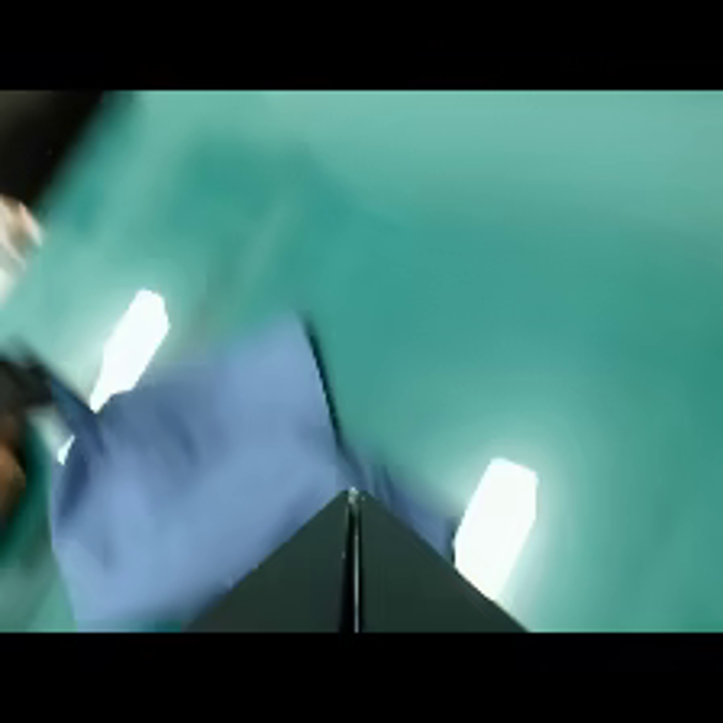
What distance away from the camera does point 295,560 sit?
0.129 meters

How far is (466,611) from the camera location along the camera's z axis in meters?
0.110

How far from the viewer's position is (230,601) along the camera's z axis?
0.114 meters

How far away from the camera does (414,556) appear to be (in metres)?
0.131

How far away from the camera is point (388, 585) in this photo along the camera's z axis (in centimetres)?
11.8

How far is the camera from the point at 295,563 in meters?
0.128

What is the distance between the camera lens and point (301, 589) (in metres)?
0.118
